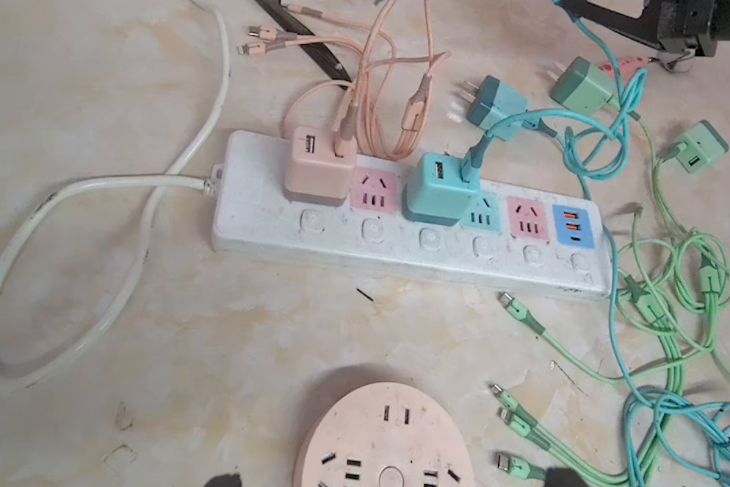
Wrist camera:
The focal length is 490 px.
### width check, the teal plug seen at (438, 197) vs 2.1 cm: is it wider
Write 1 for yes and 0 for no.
1

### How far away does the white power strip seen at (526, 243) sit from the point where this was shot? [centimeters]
roughly 37.5 cm

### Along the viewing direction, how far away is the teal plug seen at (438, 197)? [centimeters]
roughly 32.5 cm

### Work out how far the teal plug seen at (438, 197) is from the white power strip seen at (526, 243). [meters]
roughly 0.093 m

